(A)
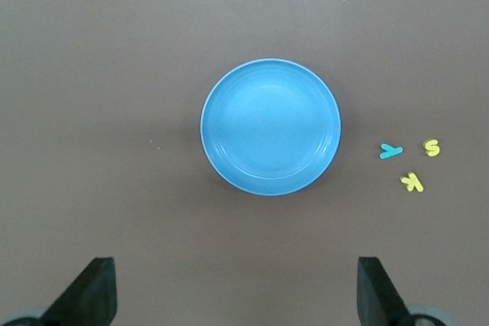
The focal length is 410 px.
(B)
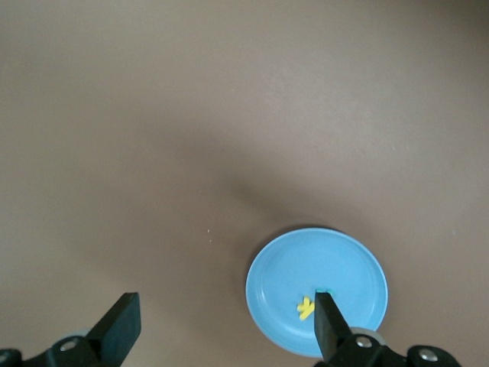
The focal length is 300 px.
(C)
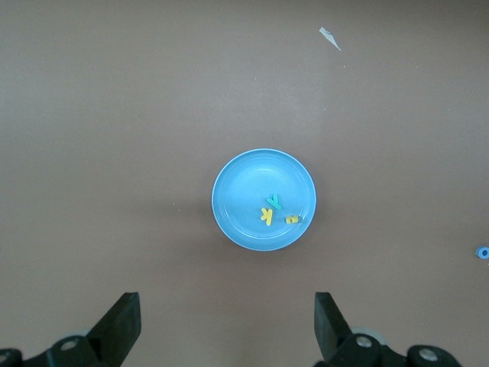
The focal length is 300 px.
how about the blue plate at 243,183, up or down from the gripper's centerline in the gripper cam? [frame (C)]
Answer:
up
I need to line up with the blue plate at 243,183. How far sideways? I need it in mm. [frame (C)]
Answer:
right by 3 millimetres
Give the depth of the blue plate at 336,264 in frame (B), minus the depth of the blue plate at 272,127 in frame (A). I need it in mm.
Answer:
-175 millimetres
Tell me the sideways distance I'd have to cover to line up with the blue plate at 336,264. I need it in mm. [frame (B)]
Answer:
right by 139 millimetres
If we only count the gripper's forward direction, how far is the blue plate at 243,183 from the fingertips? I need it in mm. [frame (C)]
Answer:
roughly 418 millimetres
